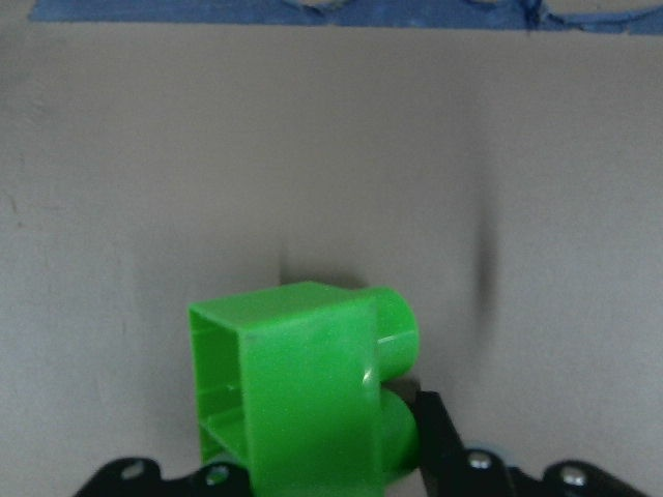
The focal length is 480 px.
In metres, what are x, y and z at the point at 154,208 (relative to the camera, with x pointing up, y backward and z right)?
(0.011, -0.149, -0.057)

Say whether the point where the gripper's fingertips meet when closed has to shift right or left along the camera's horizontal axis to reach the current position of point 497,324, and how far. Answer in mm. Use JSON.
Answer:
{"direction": "right", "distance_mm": 41}

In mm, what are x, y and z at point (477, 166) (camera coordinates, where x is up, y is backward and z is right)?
(25, -150, 44)

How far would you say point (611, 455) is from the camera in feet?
0.53

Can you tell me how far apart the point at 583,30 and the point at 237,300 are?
132 millimetres

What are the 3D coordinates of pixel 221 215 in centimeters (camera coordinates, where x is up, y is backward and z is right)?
(0.9, -15.0, -3.6)

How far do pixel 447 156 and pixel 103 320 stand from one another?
0.395 ft

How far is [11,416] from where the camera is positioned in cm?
15.5

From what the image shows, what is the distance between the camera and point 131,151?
0.15 m

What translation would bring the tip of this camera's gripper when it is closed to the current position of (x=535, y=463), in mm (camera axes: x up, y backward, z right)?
(-13, -1, 56)

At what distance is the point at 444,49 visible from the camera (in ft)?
0.48

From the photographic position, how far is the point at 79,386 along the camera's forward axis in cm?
15.4

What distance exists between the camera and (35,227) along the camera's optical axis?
5.86 inches

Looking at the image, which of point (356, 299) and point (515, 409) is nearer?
point (356, 299)

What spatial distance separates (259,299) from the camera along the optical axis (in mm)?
124

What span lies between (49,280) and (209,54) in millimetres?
87

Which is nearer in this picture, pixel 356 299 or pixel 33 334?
pixel 356 299

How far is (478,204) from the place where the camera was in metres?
0.15

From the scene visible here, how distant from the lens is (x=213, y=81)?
146 mm

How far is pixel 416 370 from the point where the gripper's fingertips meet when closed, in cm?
2.5

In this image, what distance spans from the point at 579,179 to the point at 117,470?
0.15m

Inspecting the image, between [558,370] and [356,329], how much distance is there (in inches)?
3.26

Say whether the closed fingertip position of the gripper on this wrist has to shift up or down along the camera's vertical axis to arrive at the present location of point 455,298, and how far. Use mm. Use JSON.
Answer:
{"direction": "up", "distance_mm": 43}

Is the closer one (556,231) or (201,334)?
(201,334)

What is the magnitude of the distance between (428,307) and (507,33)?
8.8 cm
